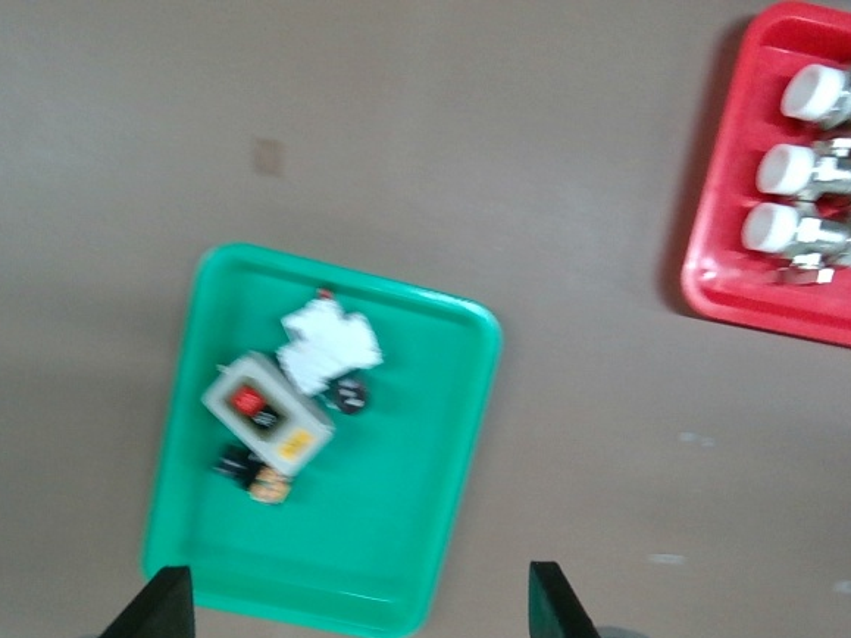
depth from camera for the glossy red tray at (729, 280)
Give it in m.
I'd say 0.522 metres.
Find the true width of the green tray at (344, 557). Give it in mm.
Maybe 266 millimetres.
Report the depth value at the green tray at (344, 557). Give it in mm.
Somewhere near 549 millimetres.
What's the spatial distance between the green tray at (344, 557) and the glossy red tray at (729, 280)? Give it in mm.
It comes to 446 millimetres.
